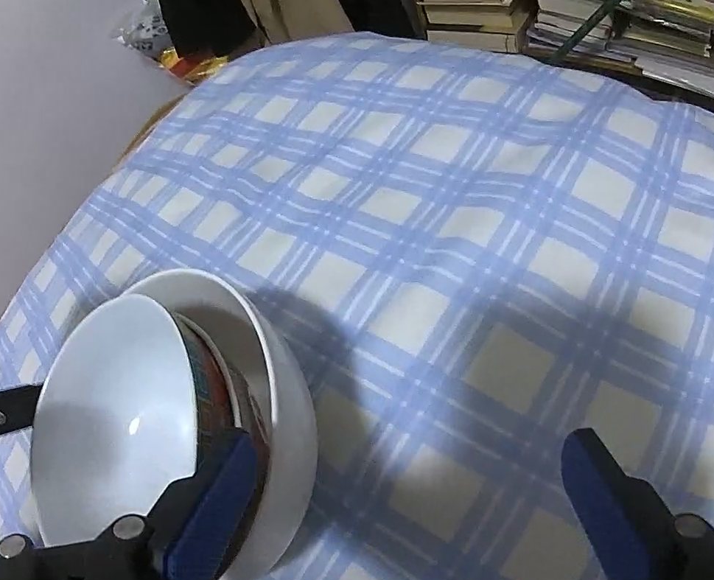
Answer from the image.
Query: Is it more than 87 centimeters from the camera to pixel (23, 290)?
A. No
B. Yes
Result: A.
Query: how far between pixel (23, 290) and pixel (289, 501)
A. 76.1 centimeters
B. 39.9 centimeters
C. 145.1 centimeters
D. 276.5 centimeters
Result: B.
Query: Checking: how far is pixel (208, 298) from my camera right now?
A. 7.0 centimeters
B. 27.4 centimeters
C. 17.4 centimeters
D. 11.0 centimeters
Result: C.
